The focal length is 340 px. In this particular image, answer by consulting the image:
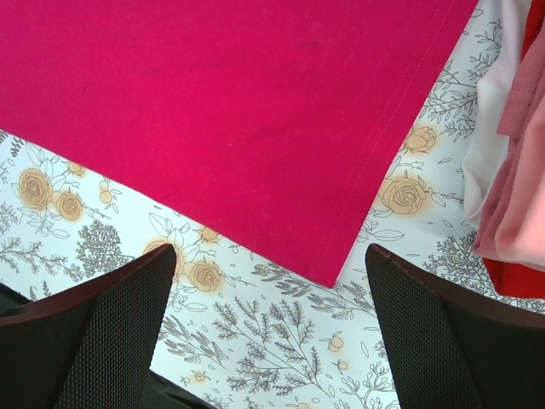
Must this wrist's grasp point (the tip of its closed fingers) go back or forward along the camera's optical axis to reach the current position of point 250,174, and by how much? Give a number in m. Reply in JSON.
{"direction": "forward", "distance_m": 0.110}

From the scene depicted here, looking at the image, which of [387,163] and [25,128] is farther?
[25,128]

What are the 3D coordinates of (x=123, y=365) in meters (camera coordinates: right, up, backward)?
(-0.044, -0.047, -0.098)

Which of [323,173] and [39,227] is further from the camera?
[39,227]

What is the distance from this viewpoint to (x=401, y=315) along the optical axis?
0.352ft

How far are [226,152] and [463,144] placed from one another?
16.8 centimetres

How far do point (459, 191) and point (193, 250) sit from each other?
0.680 feet

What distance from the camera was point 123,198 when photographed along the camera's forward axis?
0.292m

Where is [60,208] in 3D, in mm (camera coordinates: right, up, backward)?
(-199, 0, -311)

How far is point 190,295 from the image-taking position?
11.44 inches

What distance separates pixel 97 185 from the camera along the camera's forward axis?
11.68 inches

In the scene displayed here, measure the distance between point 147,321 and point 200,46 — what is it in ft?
0.699

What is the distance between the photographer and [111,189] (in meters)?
0.293

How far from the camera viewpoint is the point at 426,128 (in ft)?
0.737

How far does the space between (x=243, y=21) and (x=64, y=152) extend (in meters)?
0.196

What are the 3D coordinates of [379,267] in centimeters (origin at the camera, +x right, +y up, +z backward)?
(4.2, -2.3, -13.0)

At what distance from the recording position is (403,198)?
235 millimetres

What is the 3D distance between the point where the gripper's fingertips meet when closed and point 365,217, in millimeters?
118

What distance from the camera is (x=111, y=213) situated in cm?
29.8

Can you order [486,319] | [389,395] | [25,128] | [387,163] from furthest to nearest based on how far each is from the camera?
[25,128] > [389,395] > [387,163] > [486,319]

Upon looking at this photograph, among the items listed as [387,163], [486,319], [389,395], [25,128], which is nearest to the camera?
[486,319]

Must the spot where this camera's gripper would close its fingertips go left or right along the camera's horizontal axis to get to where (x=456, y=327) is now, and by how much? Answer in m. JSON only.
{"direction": "right", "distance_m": 0.043}

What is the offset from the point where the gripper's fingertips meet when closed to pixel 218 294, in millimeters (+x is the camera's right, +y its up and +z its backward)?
(-45, -54, -135)

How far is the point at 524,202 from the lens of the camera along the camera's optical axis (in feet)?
0.472

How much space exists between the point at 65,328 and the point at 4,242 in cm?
34.8

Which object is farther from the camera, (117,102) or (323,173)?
(117,102)

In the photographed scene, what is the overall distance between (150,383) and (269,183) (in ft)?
0.751
